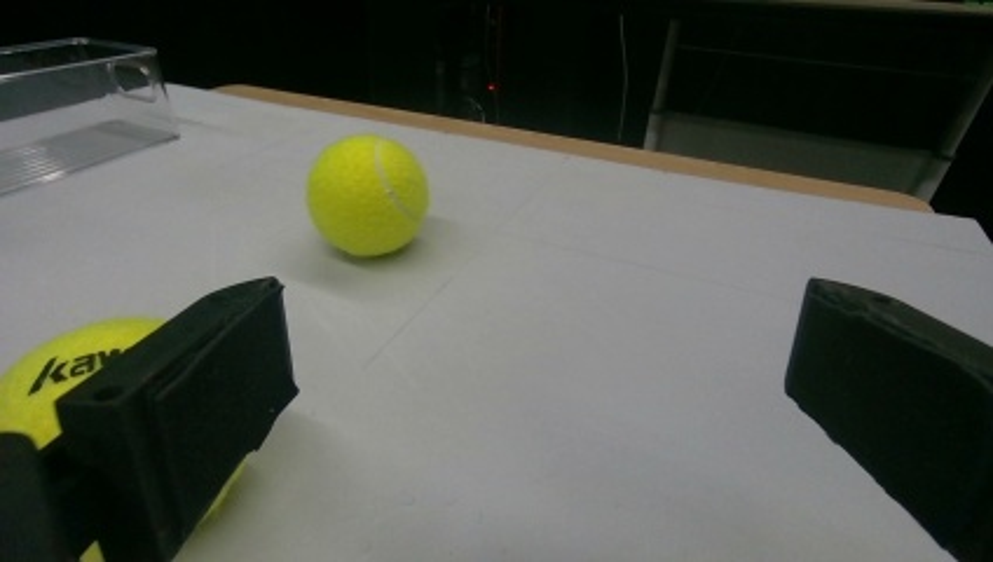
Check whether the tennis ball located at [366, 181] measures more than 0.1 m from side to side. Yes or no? No.
